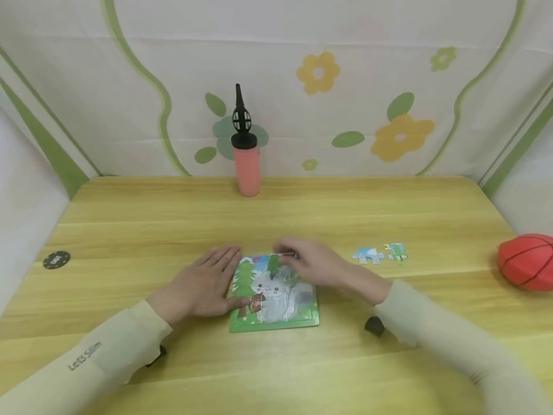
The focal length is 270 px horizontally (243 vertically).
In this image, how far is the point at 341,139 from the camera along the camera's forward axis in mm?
617

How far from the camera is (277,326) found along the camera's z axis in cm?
45.0

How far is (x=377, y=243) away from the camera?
22.01 inches

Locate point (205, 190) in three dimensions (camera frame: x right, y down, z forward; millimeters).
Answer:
(-164, -45, 657)

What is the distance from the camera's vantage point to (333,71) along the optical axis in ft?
1.609

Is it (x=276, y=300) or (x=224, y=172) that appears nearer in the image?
(x=276, y=300)

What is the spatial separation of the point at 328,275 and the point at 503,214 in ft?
1.861

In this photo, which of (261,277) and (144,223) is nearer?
(261,277)

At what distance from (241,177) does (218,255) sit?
19.6cm

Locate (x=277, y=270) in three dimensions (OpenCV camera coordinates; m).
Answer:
(0.003, 0.124, 0.480)

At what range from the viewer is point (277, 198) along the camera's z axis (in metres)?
0.637

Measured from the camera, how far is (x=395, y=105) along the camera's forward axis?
0.553 m

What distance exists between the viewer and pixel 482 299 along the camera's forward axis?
475mm

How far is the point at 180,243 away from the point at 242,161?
219 millimetres

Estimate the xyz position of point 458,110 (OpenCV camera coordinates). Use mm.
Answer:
(415, -248, 564)

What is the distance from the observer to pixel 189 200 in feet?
2.037

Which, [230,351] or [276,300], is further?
[276,300]

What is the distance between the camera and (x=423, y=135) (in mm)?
617

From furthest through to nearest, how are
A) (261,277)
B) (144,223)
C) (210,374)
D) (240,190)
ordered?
1. (240,190)
2. (144,223)
3. (261,277)
4. (210,374)

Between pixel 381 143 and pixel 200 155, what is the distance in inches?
17.00

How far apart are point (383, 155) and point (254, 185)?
1.110 ft

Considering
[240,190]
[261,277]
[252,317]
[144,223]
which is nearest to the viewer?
[252,317]

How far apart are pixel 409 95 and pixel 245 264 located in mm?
511
